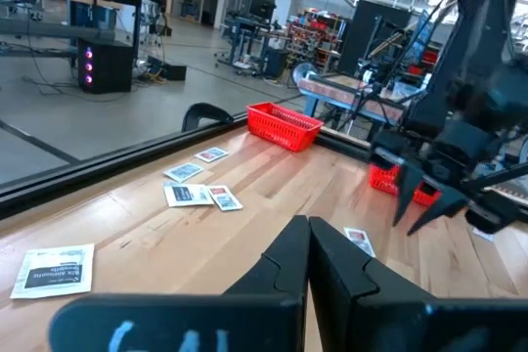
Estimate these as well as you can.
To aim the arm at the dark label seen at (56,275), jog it 20 centimetres left and 11 centimetres down.
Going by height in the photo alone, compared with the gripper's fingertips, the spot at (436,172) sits higher.
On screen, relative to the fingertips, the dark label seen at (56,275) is lower.
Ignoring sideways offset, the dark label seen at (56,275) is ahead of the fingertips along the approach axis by 12 centimetres.
